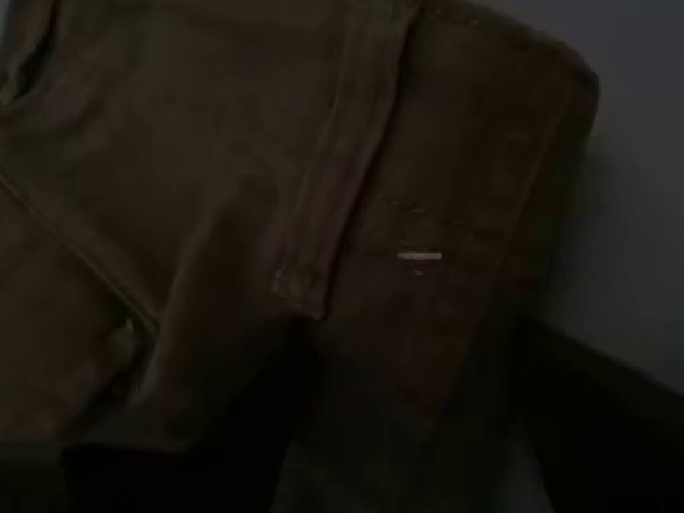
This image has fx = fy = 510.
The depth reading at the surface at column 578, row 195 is 11 centimetres.
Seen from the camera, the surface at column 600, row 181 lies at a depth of 11 centimetres.
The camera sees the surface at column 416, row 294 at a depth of 10 centimetres.
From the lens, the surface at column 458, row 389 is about 10 centimetres away.
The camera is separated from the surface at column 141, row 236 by 15 centimetres.
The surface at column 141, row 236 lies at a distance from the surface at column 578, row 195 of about 12 centimetres.
